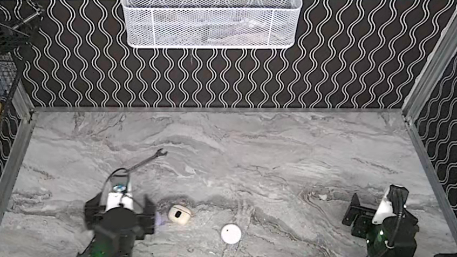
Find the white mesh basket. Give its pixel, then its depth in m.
(182, 12), 0.611 m
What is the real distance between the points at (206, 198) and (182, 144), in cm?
19.7
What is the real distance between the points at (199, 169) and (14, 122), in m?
0.595
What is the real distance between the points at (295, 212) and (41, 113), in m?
0.811
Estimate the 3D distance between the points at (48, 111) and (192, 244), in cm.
63.7
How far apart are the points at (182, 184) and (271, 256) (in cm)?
29.3
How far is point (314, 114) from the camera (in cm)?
123.5
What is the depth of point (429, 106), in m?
1.180
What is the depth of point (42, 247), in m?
0.952
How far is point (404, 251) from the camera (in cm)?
70.4
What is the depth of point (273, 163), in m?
1.110
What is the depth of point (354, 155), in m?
1.132
